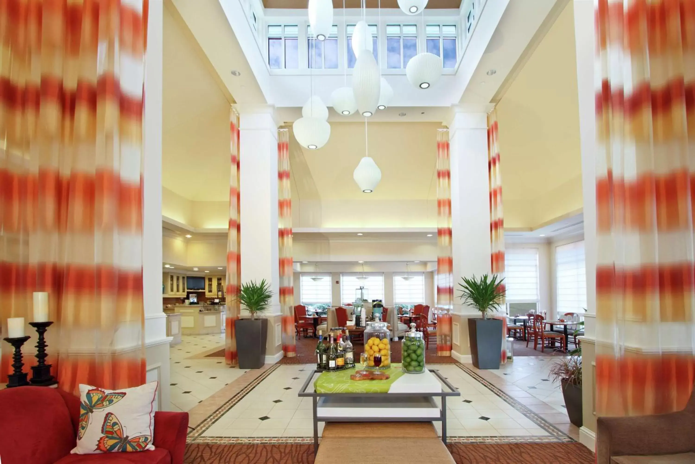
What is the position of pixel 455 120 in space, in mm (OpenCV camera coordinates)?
(2058, -2134, 8164)

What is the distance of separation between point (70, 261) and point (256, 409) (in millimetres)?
2809

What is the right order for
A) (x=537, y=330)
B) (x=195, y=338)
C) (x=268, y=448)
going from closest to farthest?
(x=268, y=448) < (x=537, y=330) < (x=195, y=338)

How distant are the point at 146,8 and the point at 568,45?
21.4 feet

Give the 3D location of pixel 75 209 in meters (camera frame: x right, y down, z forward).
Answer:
(-1.89, -0.16, 2.97)

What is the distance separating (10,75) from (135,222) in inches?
53.4

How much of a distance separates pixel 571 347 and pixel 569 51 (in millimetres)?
6608

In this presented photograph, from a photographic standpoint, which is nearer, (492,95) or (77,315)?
(77,315)

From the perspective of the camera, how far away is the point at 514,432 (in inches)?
159

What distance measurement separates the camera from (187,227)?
476 inches

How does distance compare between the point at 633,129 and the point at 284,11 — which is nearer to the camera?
the point at 633,129

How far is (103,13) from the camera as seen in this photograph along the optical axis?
3.07m

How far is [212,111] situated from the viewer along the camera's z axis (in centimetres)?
926

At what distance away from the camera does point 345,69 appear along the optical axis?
8125 mm

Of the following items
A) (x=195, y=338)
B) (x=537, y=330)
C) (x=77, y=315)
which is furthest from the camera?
(x=195, y=338)

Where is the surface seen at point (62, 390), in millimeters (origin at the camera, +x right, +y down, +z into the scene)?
(-1794, 997, 2689)

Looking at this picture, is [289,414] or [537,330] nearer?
[289,414]

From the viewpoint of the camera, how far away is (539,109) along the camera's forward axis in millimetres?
9234

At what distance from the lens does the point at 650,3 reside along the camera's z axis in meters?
2.99

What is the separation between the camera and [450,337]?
27.1ft

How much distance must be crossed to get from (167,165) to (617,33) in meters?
10.2

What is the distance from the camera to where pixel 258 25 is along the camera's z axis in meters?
7.70

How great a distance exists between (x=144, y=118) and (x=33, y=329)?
1.83 meters
